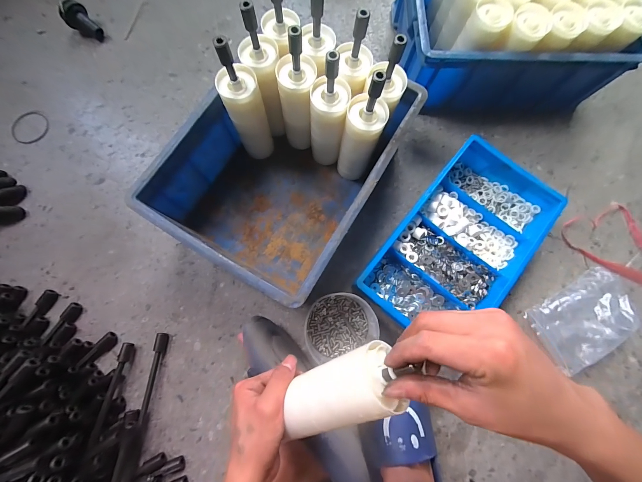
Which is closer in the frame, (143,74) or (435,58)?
(435,58)

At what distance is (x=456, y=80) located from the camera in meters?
0.502

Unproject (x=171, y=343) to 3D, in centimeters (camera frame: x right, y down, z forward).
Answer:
(-26.8, 18.3, 48.7)

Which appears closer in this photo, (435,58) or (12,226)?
(435,58)

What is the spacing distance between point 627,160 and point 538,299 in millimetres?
372

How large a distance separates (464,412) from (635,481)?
0.112m

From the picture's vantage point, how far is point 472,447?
1.525 ft

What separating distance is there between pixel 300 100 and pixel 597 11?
0.513 m

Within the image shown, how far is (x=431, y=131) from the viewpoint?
582 millimetres

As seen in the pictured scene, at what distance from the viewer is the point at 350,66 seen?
41.7cm

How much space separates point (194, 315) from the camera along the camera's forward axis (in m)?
0.499

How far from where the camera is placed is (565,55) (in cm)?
46.4

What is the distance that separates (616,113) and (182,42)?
0.989 metres

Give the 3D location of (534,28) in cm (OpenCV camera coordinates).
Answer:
(34.3, -34.2, 43.7)

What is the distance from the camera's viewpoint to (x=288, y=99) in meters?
0.428

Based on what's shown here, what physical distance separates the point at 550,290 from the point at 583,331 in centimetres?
8.1

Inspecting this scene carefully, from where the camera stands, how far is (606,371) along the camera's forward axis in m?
0.496

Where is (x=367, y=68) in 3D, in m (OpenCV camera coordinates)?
(0.071, -0.262, 0.415)

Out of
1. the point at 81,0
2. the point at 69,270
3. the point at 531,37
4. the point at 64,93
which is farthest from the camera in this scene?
the point at 81,0

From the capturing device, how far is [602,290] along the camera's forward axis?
49.0 cm

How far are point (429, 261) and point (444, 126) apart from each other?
0.322m

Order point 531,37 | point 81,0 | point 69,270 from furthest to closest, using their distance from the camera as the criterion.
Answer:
point 81,0
point 69,270
point 531,37

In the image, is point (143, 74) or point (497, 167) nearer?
point (497, 167)
